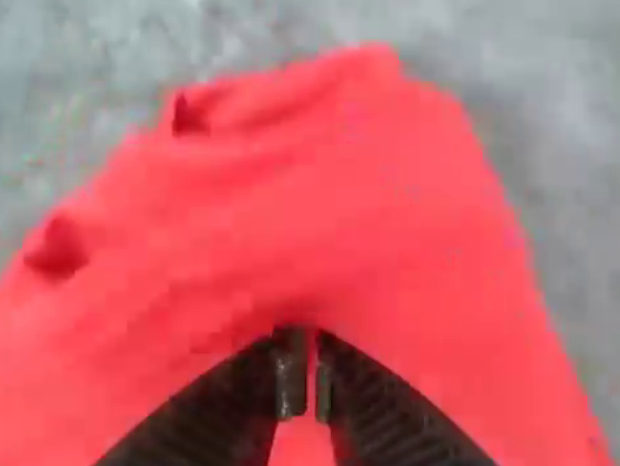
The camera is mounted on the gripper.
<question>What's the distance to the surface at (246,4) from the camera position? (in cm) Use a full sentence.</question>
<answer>The surface at (246,4) has a depth from the camera of 12.8 cm.</answer>
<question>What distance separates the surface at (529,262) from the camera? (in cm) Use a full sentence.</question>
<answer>The surface at (529,262) appears at a camera distance of 14.2 cm.</answer>
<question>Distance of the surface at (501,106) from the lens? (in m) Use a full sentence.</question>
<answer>The depth of the surface at (501,106) is 0.133 m.</answer>
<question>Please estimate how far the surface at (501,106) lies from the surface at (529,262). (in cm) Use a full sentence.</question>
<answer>The Euclidean distance from the surface at (501,106) to the surface at (529,262) measures 3.9 cm.</answer>
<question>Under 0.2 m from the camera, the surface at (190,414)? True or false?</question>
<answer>True</answer>
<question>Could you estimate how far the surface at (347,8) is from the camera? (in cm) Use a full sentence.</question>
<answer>Seen from the camera, the surface at (347,8) lies at a depth of 12.8 cm.</answer>
